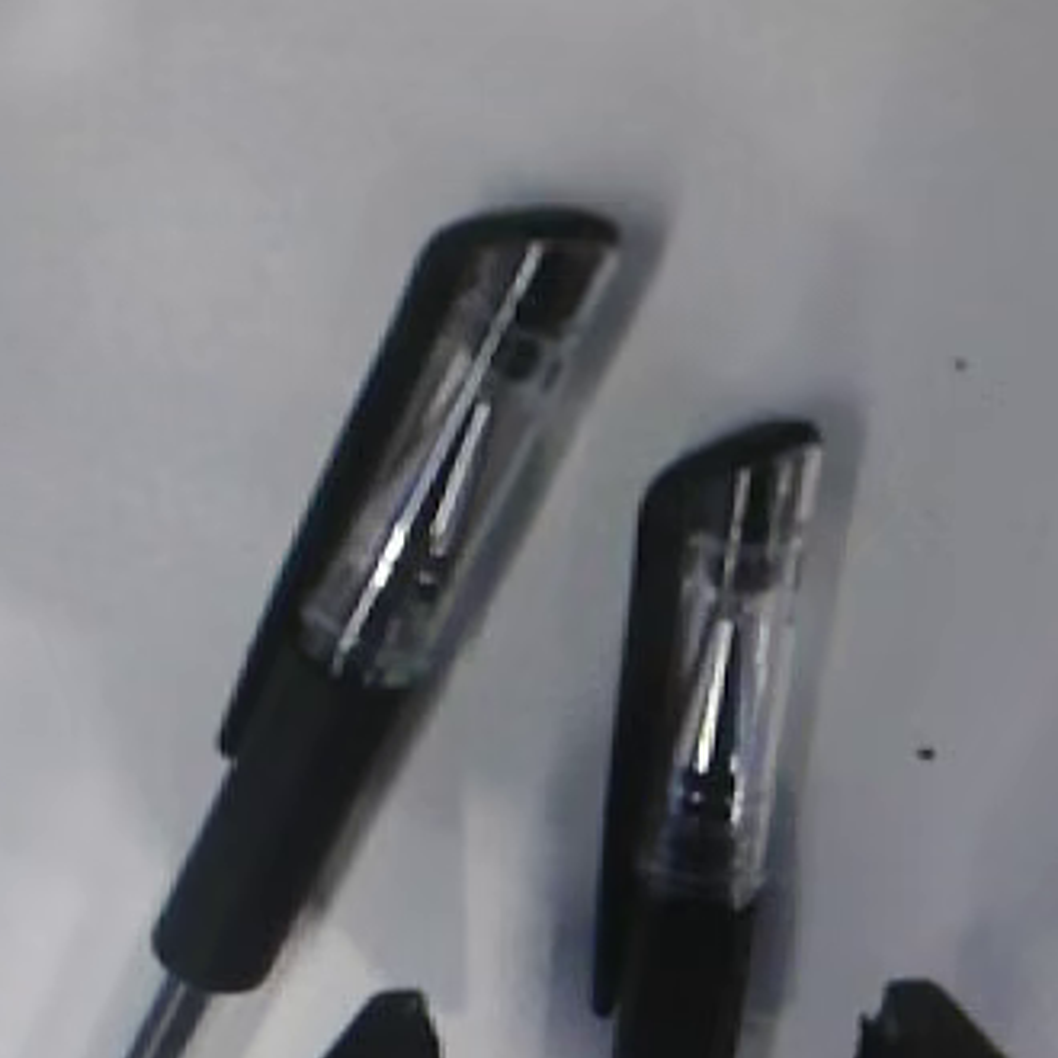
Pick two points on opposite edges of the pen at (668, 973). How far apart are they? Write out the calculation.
Real span ≈ 1.2 cm
Edges: (594, 964), (744, 983)
Apparent span = sqrt((744 - 594)^2 + (983 - 964)^2) = 151 px
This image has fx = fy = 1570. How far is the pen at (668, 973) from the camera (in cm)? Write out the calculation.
Depth = focal length * real span / apparent span = 1570 * 1.2 / 151 = 12.5 cm
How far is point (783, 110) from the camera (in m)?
0.113
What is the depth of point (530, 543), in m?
0.125
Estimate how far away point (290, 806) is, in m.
0.125
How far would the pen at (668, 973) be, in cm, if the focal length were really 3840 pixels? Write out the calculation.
Depth = focal length * real span / apparent span = 3840 * 1.2 / 151 = 30.5 cm
